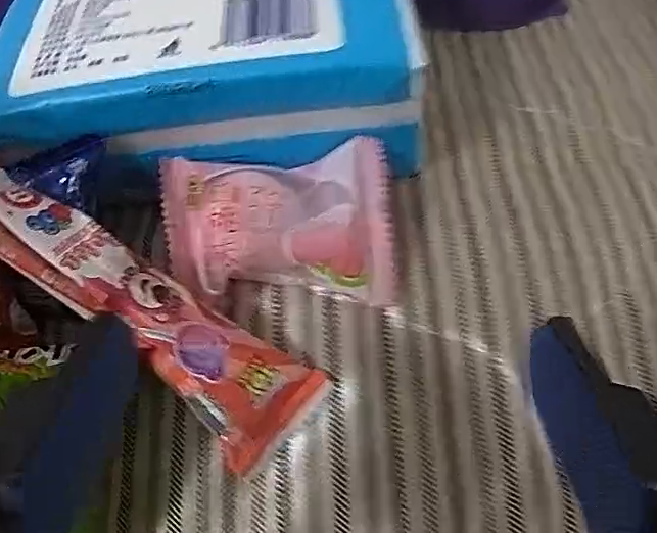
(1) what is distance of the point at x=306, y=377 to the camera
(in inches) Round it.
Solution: 7 inches
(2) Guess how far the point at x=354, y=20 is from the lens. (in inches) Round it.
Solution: 7 inches
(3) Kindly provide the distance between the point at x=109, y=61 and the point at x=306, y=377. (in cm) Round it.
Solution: 12 centimetres
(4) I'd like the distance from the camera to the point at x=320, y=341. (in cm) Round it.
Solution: 19 centimetres
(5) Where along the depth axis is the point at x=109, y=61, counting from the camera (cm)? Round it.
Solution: 19 centimetres
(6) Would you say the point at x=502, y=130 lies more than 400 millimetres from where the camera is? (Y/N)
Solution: N
